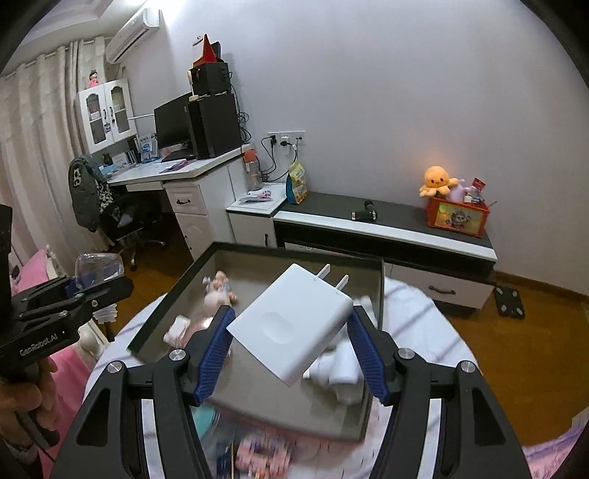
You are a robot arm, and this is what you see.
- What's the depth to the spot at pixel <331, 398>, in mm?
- 200 millimetres
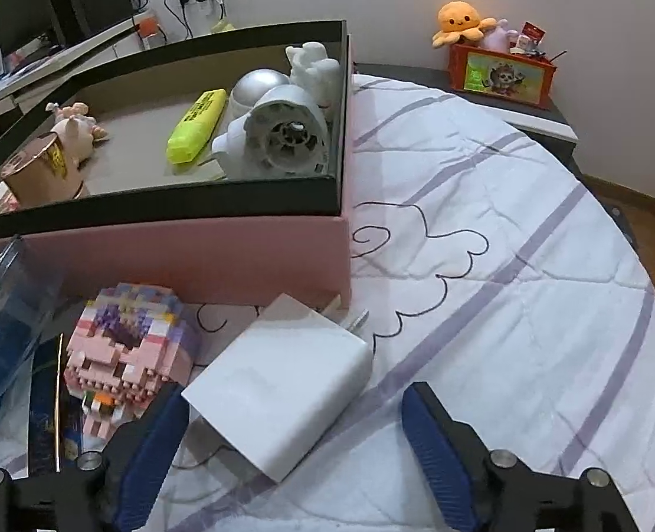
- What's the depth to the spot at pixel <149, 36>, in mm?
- 1039 millimetres
